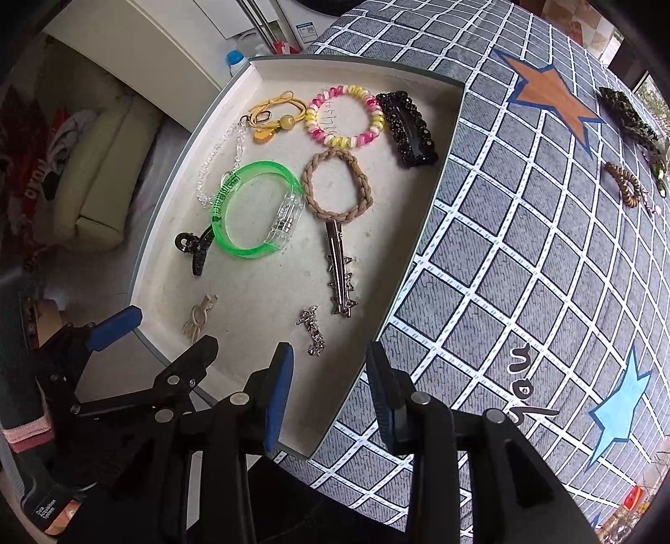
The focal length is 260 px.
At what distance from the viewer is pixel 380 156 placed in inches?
6.82

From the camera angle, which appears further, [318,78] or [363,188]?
[318,78]

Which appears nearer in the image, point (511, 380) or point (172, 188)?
point (511, 380)

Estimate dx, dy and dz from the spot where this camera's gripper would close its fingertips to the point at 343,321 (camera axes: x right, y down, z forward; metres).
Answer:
(0.009, -0.012, 0.044)

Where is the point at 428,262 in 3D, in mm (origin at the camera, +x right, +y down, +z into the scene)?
(68, -16, 165)

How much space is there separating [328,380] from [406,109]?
0.715ft

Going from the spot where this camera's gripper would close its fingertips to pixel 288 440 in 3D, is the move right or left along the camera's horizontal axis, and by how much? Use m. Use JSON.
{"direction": "left", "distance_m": 0.029}

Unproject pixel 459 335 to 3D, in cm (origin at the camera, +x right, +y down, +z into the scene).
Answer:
(8.9, 3.4, 15.7)

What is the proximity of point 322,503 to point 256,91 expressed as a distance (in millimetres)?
438

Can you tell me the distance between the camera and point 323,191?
0.18 meters

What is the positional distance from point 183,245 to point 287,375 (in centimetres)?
15.5

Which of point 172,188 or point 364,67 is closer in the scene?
point 364,67

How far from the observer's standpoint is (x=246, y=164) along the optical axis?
20.1 centimetres

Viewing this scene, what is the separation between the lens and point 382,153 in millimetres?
173

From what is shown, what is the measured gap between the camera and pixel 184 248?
0.626 feet

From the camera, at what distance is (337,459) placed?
0.551 ft

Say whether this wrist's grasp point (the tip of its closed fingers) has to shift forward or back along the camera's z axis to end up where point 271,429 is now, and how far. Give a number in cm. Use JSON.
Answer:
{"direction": "back", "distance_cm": 5.9}

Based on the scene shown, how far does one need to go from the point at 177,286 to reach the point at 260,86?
0.745ft

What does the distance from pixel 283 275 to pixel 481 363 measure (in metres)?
0.16

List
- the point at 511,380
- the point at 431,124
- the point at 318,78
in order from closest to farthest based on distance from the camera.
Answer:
the point at 511,380
the point at 431,124
the point at 318,78

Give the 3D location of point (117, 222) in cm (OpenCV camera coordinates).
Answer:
(-90.4, -27.1, 80.4)

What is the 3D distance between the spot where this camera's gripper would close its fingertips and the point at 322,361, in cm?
4.9

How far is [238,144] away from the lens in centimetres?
20.2

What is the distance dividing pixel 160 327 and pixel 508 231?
315 millimetres

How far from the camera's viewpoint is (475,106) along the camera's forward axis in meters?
0.16

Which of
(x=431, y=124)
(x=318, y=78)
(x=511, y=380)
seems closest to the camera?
(x=511, y=380)

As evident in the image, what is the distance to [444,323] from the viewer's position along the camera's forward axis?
0.16 m
